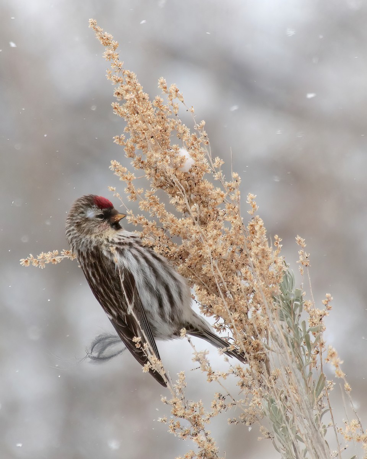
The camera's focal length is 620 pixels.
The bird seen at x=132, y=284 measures 6.4 cm across.
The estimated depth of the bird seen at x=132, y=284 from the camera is 35.3 cm.
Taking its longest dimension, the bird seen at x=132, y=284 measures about 13.4 cm.
